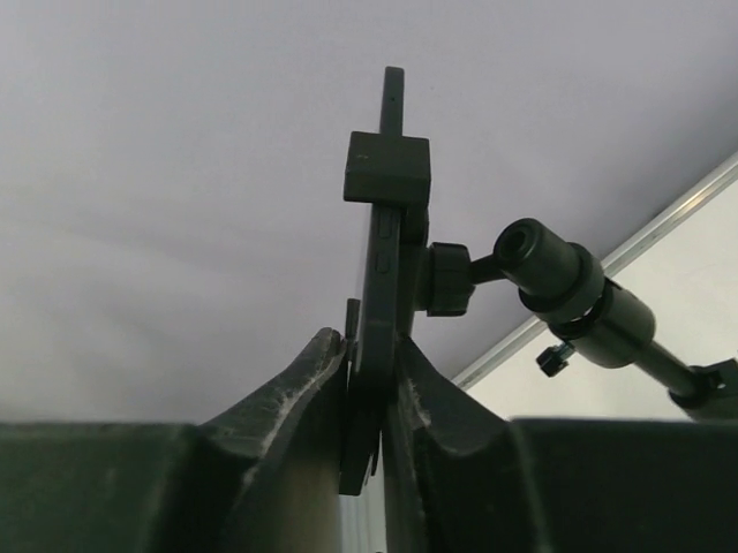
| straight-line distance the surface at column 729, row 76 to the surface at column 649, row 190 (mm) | 105 |
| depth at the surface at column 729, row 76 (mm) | 391 |
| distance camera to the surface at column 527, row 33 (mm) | 360 |
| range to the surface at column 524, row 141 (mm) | 412 |
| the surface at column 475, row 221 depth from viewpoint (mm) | 458 |
